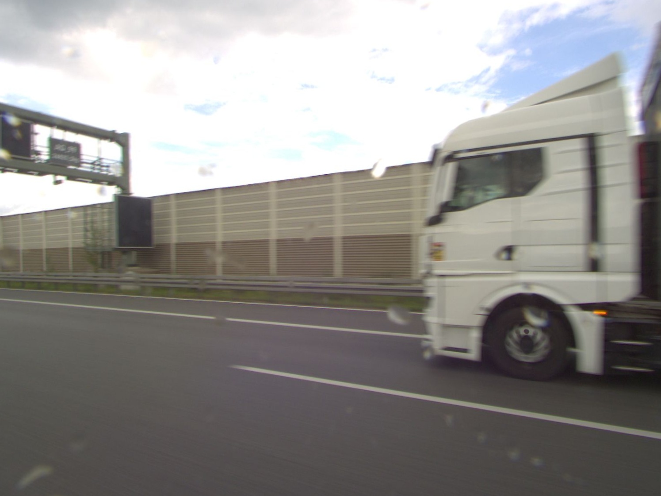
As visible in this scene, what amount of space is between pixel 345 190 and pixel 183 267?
1207 cm

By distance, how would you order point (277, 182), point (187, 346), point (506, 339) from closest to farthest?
point (506, 339) → point (187, 346) → point (277, 182)

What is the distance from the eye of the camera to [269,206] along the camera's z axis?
23766 mm

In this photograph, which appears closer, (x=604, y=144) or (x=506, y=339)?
(x=604, y=144)

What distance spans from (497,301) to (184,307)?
10.8 metres

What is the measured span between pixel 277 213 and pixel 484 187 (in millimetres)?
18180

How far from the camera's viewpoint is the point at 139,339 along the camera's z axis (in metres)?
8.26

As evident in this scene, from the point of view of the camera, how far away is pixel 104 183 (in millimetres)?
26243

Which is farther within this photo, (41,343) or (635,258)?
(41,343)

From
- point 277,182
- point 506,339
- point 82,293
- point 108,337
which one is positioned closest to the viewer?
point 506,339

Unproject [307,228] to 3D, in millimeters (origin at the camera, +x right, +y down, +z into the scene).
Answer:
(-1225, -993, 22470)

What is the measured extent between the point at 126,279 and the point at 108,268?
6.15 m

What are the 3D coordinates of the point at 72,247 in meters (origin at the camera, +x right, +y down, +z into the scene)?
(-20.35, -0.07, 33.28)

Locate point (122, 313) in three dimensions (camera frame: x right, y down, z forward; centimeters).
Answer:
(-611, 185, 1243)

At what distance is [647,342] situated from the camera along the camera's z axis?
4.99 metres

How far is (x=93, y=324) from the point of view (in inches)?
408

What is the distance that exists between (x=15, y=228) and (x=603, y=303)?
151 feet

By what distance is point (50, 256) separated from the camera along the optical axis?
34936mm

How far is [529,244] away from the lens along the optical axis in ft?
18.6

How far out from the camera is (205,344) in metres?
7.82

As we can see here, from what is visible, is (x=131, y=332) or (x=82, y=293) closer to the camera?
(x=131, y=332)

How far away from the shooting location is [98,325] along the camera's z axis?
1004 centimetres

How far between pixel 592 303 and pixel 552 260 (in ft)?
2.28
